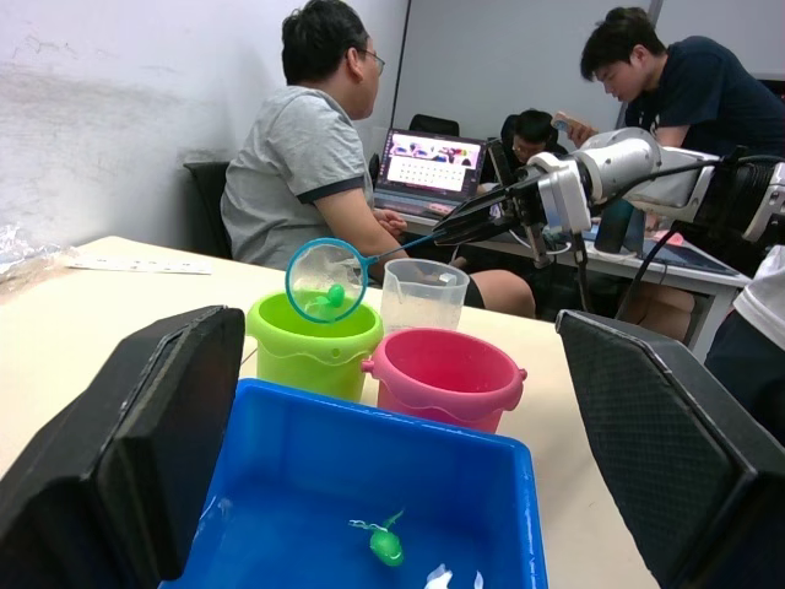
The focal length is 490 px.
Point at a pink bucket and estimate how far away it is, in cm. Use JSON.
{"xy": [437, 374], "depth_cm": 41.8}
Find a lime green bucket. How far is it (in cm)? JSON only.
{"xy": [303, 355], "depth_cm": 36.3}
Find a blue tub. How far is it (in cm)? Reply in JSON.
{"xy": [309, 463], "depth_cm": 31.8}
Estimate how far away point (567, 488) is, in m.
0.384
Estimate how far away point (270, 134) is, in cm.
95.3
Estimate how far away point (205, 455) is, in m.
0.076
